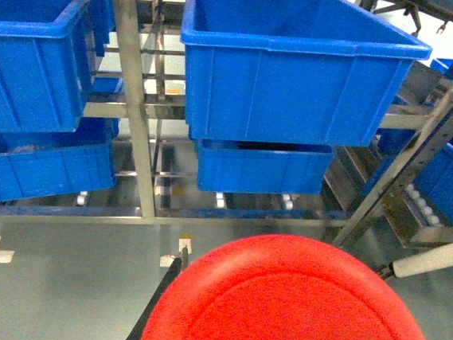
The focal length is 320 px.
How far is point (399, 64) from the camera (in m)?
0.46
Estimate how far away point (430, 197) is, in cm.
98.4
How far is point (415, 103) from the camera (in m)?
0.79
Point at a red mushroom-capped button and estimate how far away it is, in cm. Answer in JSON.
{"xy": [285, 319], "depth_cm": 8.9}
